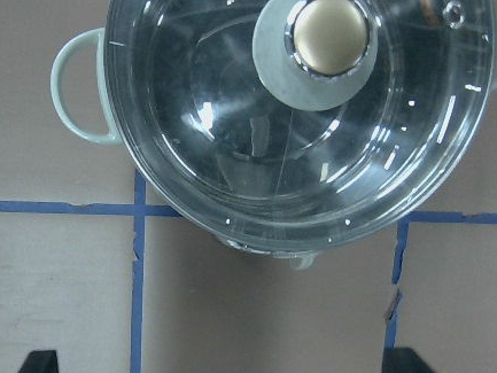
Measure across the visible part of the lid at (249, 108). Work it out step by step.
Actual size ≈ 23.1 cm
Edge pixels: (113, 108), (482, 108)
Size in pixels = 482 − 113 = 369 px
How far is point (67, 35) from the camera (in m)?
0.45
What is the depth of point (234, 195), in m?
0.41
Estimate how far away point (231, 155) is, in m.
0.43
